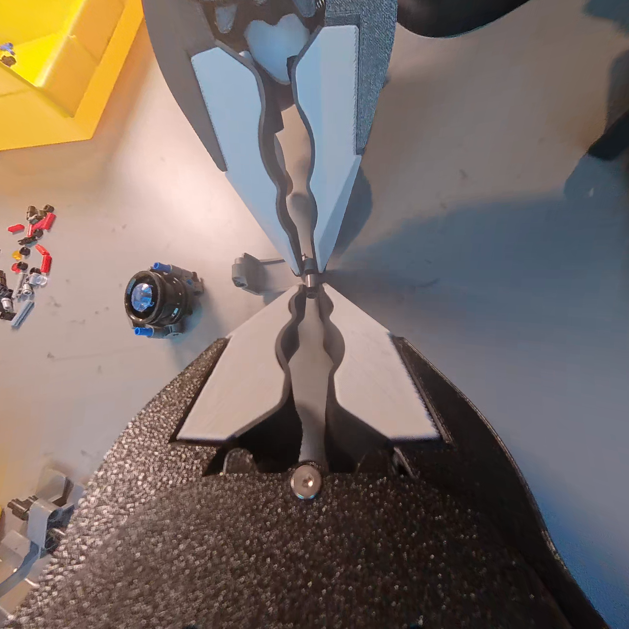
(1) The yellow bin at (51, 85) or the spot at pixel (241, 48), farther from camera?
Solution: The yellow bin at (51, 85)
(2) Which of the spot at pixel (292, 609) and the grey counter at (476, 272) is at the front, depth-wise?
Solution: The spot at pixel (292, 609)
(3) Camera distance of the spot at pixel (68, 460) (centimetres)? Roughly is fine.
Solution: 17 centimetres
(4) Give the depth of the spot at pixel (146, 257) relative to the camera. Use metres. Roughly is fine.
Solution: 0.21 metres
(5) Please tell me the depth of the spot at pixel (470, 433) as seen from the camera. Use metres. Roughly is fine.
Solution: 0.07 metres
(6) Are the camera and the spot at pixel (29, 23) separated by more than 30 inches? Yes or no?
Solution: No
